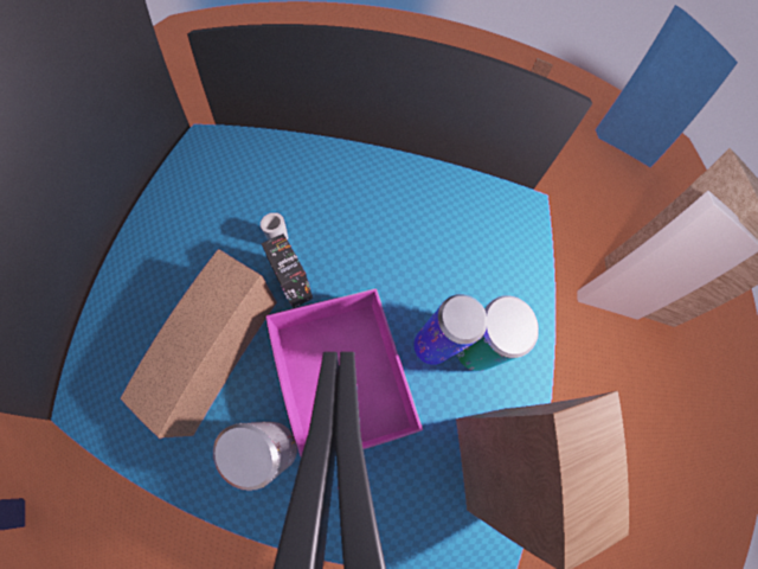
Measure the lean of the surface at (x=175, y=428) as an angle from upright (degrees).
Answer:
0
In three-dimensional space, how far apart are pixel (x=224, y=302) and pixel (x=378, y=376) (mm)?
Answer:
214
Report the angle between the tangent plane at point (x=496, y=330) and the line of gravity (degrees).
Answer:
90
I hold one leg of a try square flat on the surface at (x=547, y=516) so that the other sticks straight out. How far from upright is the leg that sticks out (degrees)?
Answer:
90
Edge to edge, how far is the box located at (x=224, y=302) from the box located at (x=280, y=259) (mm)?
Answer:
16
